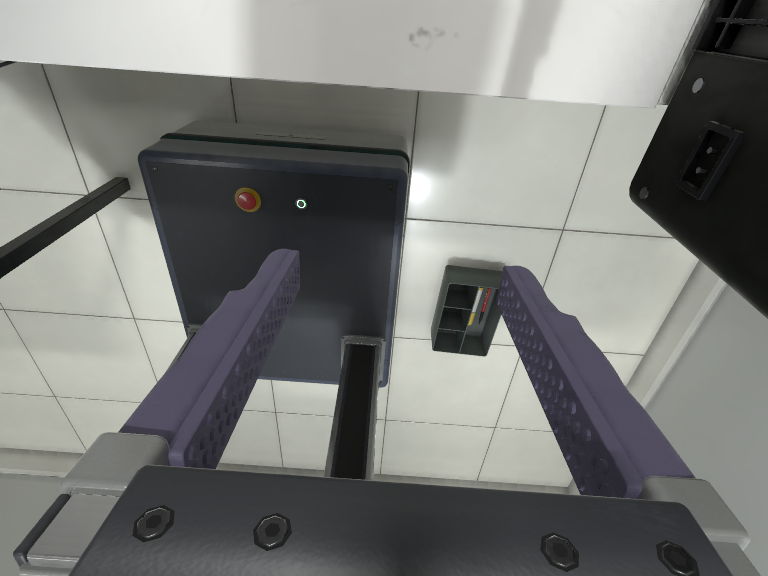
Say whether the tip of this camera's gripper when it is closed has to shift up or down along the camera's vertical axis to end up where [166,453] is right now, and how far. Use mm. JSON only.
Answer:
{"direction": "down", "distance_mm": 35}

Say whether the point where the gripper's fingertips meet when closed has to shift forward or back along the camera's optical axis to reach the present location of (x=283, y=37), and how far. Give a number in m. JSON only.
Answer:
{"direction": "forward", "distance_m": 0.019}

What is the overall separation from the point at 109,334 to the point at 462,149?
1213 mm

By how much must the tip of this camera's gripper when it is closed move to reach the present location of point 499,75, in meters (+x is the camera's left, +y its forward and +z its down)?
(-0.047, 0.024, -0.094)

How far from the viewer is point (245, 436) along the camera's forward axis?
159.8 cm

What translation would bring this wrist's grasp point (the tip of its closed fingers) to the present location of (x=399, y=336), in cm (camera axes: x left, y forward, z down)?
(-4.2, 111.0, 15.5)

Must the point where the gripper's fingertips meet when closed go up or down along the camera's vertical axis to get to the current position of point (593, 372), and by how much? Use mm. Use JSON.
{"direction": "down", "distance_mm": 26}

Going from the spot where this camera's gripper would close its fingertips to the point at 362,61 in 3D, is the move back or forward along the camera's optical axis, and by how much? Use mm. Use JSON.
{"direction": "forward", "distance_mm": 23}

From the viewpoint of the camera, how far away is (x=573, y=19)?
7.05 inches

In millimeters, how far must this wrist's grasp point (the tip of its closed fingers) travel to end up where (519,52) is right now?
117

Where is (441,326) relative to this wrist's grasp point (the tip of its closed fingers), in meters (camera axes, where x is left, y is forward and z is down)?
(-0.154, 0.982, 0.112)

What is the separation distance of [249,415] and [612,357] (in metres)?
1.26

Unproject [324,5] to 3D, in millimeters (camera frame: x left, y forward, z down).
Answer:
(26, 179, -123)

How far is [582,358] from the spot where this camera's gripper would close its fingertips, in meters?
0.08

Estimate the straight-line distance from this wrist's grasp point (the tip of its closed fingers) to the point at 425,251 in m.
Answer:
0.95

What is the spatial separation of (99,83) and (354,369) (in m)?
0.83

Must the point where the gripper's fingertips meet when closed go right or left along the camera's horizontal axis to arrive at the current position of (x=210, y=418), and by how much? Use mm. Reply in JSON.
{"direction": "left", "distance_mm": 42}

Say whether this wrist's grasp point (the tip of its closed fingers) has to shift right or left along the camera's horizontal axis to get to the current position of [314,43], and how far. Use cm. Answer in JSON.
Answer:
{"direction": "left", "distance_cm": 3.8}

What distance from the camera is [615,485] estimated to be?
79mm

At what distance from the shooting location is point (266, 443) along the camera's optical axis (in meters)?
1.62
